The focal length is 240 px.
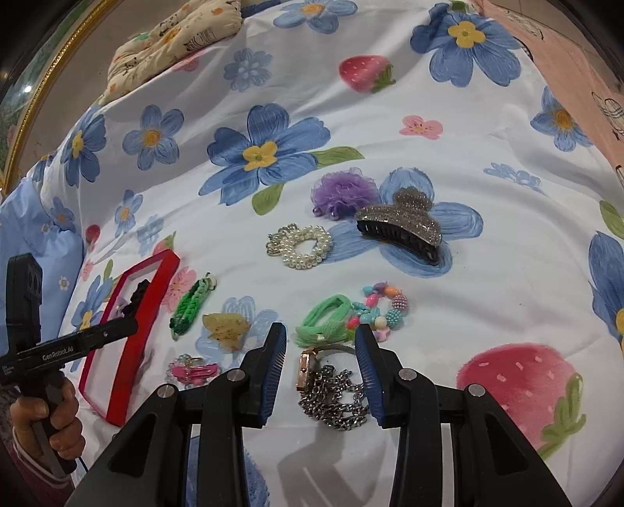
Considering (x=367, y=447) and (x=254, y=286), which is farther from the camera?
(x=254, y=286)

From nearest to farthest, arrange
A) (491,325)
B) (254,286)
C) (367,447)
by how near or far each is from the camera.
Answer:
(367,447) < (491,325) < (254,286)

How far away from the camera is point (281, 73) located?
0.381 m

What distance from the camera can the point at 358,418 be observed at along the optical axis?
0.141 meters

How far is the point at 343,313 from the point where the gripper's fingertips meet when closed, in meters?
0.060

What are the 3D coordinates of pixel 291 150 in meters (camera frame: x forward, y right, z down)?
(0.421, -0.049, -0.224)

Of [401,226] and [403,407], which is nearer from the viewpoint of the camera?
[403,407]

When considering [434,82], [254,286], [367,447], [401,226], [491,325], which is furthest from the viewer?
[434,82]

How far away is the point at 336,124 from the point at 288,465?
50.3cm

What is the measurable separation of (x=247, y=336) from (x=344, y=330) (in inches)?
3.88

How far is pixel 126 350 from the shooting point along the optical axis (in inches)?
8.99

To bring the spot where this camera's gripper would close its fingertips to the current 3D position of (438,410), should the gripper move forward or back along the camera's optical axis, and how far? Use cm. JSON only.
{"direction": "back", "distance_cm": 7.1}

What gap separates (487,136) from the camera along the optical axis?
292mm

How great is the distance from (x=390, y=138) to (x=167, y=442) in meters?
0.437

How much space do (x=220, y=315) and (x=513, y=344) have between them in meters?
0.253

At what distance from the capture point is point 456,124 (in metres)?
0.323

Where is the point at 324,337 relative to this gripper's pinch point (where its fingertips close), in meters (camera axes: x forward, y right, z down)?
(0.052, 0.004, 0.018)

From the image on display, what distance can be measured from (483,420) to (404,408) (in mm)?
29

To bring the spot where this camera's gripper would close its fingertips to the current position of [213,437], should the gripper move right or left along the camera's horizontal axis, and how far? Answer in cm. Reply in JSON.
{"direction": "left", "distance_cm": 2.9}

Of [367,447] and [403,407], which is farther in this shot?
[367,447]

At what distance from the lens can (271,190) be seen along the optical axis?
349mm

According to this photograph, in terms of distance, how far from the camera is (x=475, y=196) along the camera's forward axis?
0.228 metres

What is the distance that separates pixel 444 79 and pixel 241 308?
0.526m

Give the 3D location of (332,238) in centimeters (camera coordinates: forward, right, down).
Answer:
(25.9, 1.7, -3.2)

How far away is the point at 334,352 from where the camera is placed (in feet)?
0.593

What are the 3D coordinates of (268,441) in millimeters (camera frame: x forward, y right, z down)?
(142, -36, 130)

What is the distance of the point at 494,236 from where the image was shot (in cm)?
19.0
